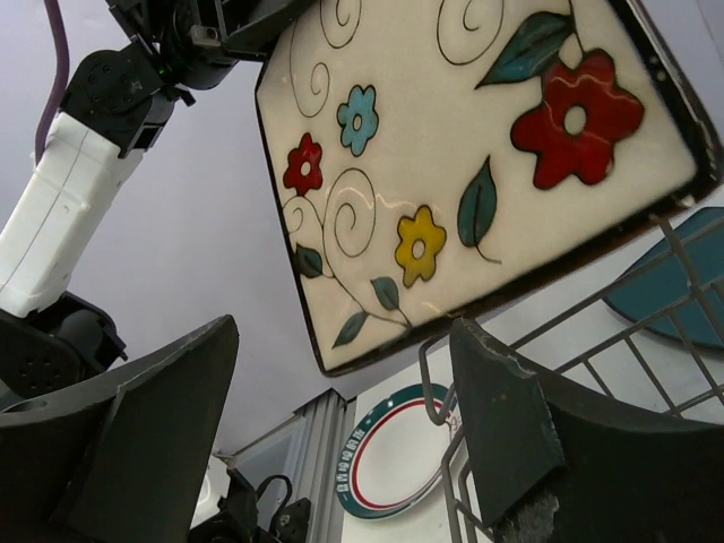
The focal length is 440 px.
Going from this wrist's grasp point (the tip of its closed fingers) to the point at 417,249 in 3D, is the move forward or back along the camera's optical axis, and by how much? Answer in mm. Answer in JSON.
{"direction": "forward", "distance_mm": 30}

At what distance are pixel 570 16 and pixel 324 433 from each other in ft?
2.339

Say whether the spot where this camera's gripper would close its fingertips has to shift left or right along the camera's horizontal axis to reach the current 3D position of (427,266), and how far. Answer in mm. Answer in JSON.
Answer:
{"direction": "right", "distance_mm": 32}

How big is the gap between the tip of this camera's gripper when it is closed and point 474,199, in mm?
63

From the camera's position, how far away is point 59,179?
0.357 metres

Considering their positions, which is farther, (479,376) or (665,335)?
(665,335)

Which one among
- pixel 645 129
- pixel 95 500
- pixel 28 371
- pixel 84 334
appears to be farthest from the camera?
pixel 84 334

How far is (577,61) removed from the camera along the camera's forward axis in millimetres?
125

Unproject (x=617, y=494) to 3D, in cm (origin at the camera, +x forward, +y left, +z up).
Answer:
(6.0, -3.5, -3.0)

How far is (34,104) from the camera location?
0.625 meters

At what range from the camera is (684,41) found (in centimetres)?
55.2

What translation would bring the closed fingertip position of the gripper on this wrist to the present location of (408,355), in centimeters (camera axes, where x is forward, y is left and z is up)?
(61.3, -8.6, -11.7)

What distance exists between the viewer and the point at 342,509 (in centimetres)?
57.4

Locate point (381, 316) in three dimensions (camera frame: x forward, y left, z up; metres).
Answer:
(0.202, -0.009, -0.017)

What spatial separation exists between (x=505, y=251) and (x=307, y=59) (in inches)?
6.82

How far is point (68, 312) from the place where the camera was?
432 millimetres

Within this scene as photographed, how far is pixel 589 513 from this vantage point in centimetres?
6.7

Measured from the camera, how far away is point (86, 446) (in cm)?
6.4

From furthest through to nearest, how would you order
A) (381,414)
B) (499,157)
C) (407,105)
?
(381,414) > (407,105) > (499,157)

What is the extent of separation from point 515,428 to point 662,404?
15.55 inches

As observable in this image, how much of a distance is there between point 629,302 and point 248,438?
71.9 centimetres

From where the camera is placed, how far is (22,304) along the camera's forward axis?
37.7cm

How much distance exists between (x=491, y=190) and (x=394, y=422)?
53.2 centimetres

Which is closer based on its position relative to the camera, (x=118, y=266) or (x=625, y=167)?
(x=625, y=167)

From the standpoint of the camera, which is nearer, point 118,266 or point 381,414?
point 381,414

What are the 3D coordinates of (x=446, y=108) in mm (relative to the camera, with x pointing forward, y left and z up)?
(164, -31, 63)
